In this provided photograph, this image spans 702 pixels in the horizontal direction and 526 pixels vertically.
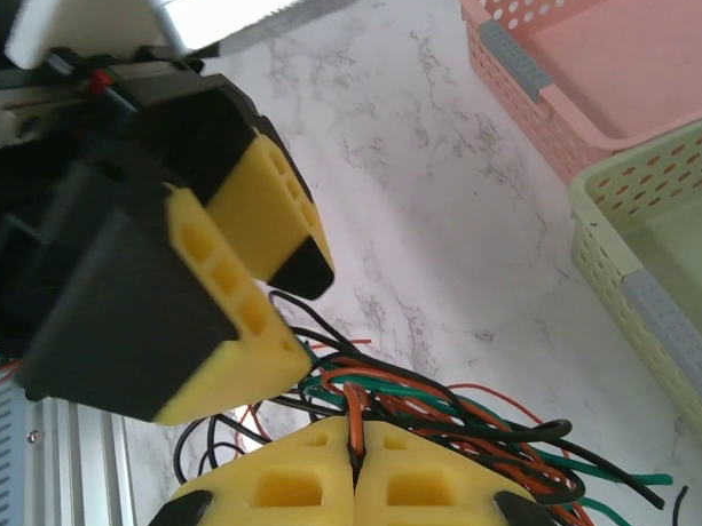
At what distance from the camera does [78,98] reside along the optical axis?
0.359ft

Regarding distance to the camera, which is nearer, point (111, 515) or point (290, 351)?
point (290, 351)

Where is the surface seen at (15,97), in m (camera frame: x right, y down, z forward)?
(-0.071, -0.035, 0.096)

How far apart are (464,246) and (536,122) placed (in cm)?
10.2

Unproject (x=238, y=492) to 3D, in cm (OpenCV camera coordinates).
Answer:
(-1.6, 3.3, 6.4)

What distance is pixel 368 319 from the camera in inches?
13.14

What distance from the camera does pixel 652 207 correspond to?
0.298 metres

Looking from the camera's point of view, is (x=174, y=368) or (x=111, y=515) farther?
(x=111, y=515)

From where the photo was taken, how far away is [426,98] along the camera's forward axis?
16.56 inches

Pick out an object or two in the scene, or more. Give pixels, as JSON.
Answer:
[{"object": "cables", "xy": [467, 411]}]

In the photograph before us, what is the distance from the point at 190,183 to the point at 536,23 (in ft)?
1.256

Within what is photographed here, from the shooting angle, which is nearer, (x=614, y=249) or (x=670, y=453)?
(x=614, y=249)

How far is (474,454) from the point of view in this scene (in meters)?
0.129

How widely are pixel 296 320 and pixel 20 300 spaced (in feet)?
0.814

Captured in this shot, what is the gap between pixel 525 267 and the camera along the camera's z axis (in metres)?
0.320

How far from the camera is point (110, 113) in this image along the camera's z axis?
11.0cm

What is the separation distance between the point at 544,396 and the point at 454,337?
0.067 metres

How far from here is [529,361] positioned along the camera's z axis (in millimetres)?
290
